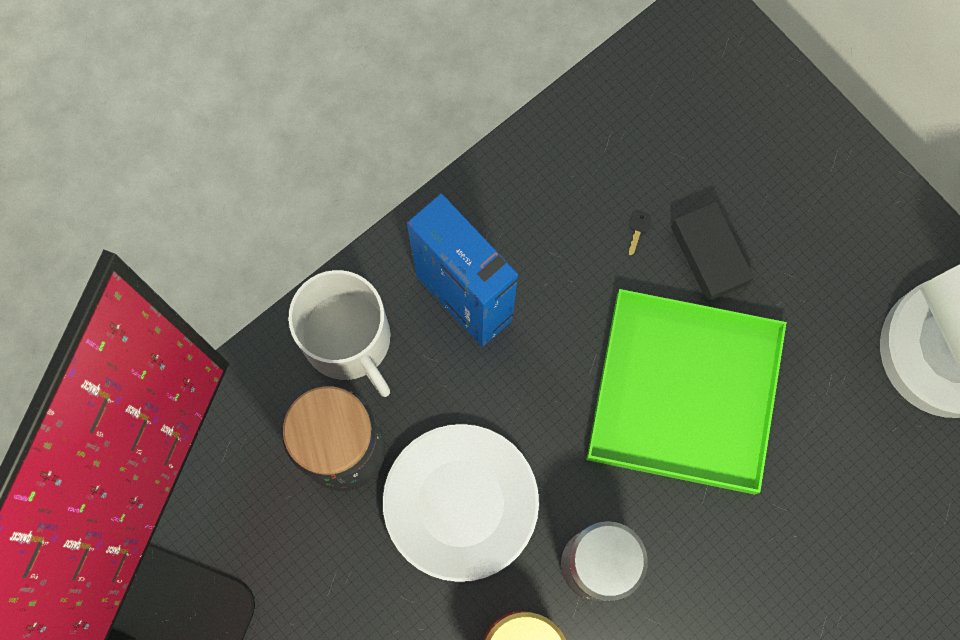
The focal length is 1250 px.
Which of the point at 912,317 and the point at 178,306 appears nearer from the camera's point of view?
the point at 912,317

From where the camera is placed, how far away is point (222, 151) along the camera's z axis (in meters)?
2.217

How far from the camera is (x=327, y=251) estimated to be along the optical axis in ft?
7.141

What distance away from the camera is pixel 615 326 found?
4.004ft

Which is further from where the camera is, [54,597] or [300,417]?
[300,417]

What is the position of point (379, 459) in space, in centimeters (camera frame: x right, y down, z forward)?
(-9.3, 12.9, 115.2)

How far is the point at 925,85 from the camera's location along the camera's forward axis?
126.4 centimetres

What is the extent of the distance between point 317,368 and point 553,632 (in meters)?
0.338

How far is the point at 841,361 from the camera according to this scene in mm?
1217

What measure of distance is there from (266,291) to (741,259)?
113.5cm

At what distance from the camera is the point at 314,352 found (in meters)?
1.213

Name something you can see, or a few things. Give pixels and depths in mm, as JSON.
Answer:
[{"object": "mug", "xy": [341, 326], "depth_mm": 1218}, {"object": "key", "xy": [638, 228], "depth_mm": 1243}]

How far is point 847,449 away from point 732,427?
112 millimetres

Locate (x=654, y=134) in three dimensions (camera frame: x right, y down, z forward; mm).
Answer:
(177, -189, 1268)

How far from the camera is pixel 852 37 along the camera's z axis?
1.315 meters

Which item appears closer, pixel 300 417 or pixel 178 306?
pixel 300 417

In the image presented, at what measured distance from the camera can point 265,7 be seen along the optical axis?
227.8 cm

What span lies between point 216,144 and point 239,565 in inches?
47.43
